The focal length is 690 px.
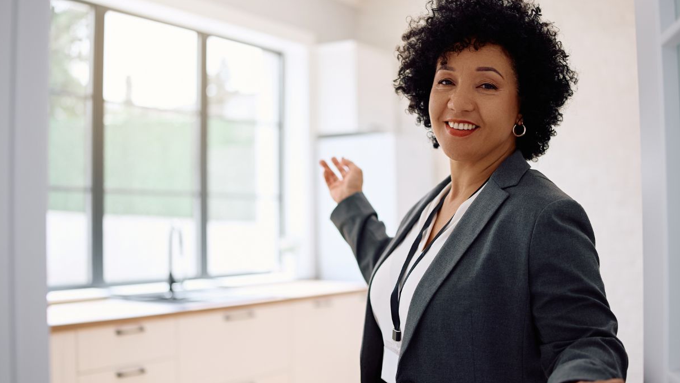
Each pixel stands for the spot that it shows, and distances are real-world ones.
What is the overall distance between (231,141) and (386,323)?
11.6ft

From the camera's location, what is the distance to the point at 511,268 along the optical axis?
3.89 ft

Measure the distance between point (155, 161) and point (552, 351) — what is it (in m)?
3.52

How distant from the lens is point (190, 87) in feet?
14.9

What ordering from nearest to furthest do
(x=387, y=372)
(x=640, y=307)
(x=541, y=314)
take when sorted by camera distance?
(x=541, y=314)
(x=387, y=372)
(x=640, y=307)

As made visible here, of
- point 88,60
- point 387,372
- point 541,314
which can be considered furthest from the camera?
point 88,60

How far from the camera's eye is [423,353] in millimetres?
1257

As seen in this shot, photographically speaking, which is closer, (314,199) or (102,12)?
(102,12)

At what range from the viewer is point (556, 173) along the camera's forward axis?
490 centimetres

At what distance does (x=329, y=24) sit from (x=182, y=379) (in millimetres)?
3176

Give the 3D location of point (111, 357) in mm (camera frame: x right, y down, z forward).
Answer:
(-958, 699, 2864)

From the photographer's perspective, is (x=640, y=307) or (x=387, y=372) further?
(x=640, y=307)

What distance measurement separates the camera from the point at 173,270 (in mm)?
4240

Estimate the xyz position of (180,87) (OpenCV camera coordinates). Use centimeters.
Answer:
(-104, -68, 446)

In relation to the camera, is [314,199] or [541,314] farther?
[314,199]

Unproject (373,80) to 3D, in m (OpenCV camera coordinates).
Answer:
(0.25, -0.82, 5.10)

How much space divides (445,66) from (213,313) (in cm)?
220

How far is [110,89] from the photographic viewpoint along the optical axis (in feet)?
13.0

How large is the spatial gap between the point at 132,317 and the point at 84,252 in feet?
3.42

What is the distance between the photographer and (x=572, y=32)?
4.83 meters

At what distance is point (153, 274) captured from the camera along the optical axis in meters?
4.22

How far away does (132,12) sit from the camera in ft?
13.2

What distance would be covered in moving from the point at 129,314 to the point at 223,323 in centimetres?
52
